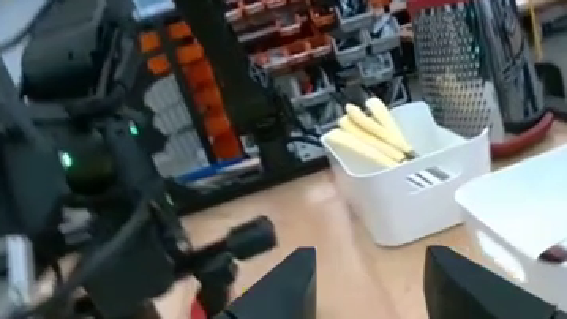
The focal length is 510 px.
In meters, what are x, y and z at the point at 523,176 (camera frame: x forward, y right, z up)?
(0.378, 0.183, -0.013)

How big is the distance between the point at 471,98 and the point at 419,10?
0.13 metres

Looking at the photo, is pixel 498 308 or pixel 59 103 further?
pixel 59 103

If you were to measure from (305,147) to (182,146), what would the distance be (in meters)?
2.33

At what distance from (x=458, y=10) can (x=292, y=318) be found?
578mm

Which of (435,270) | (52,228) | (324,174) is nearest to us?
(435,270)

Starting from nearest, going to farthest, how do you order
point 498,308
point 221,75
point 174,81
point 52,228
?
point 498,308, point 52,228, point 221,75, point 174,81

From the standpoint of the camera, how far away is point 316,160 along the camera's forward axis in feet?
2.55

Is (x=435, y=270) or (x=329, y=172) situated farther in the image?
(x=329, y=172)

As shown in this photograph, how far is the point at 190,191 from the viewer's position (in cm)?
77.8

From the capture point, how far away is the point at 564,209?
1.267 feet

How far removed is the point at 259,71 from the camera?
0.72m

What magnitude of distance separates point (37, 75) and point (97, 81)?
0.147 feet

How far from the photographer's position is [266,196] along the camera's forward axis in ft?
2.46

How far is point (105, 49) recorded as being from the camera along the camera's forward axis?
0.38 meters

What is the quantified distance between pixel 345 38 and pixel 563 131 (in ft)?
6.42

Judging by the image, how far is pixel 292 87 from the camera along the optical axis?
2620mm

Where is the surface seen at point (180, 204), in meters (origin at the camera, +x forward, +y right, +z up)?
(0.778, -0.152, -0.068)

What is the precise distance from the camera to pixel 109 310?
31.9 cm

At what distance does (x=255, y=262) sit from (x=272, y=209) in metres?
0.14

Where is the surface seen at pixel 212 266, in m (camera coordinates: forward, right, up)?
(0.389, -0.053, -0.081)

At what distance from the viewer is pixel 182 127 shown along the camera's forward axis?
297.1cm
